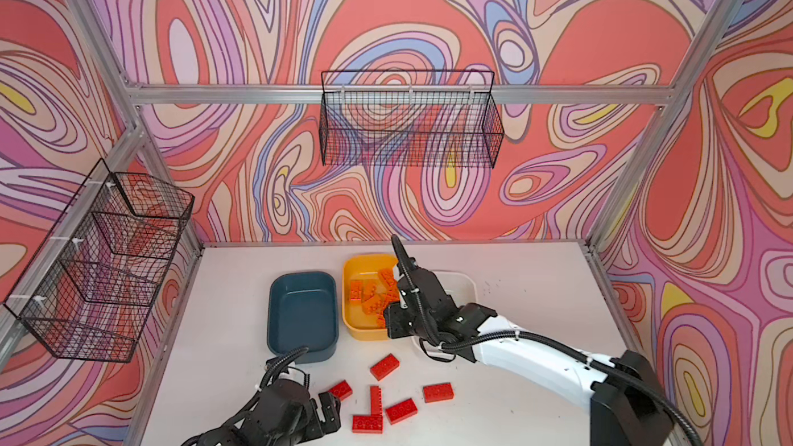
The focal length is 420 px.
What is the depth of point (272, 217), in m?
1.22
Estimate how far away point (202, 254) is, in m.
1.24
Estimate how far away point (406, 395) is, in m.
0.93
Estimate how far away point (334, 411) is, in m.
0.70
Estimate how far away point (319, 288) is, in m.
1.09
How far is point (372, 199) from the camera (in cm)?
118.0
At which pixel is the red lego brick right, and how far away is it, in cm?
(441, 392), 92.7 cm
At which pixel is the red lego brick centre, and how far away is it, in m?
(402, 410), 0.895 m
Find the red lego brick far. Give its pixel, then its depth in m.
(381, 368), 0.971 m
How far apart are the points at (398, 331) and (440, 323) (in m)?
0.13
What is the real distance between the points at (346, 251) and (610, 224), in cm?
78.0
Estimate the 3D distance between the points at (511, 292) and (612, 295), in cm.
30.9
